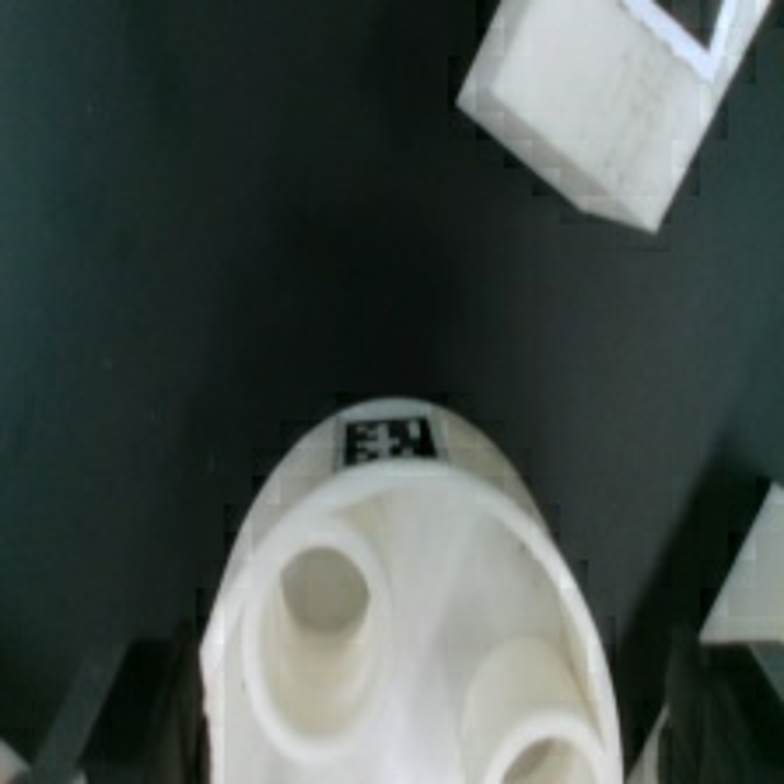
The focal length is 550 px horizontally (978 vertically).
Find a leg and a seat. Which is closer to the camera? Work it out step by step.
Leg: at (596, 106), depth ≈ 10.1 cm
Seat: at (404, 603), depth ≈ 14.0 cm
Comparison: 10.1 < 14.0
Closer: leg
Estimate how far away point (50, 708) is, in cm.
14.5
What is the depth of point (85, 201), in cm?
12.9
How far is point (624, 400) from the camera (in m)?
0.147
